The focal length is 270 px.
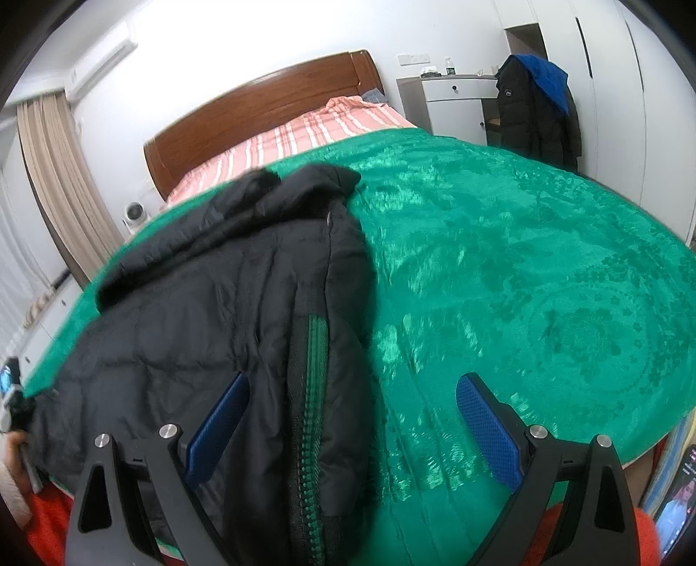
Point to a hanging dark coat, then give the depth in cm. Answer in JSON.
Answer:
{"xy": [535, 113], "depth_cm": 94.7}

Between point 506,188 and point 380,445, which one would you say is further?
point 506,188

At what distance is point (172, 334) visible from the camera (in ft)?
0.537

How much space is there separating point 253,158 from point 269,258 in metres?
1.383

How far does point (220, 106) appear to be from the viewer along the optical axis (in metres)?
1.341

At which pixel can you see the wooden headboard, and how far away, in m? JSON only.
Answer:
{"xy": [260, 109], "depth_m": 1.407}

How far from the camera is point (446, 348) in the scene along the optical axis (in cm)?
15.4

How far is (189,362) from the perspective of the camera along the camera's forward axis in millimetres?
149

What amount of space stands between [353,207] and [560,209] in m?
0.274

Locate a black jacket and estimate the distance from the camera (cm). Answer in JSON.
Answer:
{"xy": [209, 304], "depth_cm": 18.1}

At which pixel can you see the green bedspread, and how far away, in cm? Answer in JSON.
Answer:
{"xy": [522, 283], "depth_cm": 17.3}

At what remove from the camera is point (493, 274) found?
18.9 cm

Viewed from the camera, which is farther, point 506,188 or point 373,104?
point 373,104

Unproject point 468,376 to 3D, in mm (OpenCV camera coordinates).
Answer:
(50, 33, 104)

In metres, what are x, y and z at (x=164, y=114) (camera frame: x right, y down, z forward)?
(-1.417, -1.390, 1.273)

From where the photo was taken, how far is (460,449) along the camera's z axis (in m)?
0.108

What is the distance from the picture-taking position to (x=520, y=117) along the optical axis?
39.59 inches

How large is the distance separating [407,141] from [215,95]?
1.681 meters

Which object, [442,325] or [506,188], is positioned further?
[506,188]

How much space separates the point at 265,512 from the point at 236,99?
2079 mm

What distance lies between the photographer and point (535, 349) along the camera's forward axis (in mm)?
132
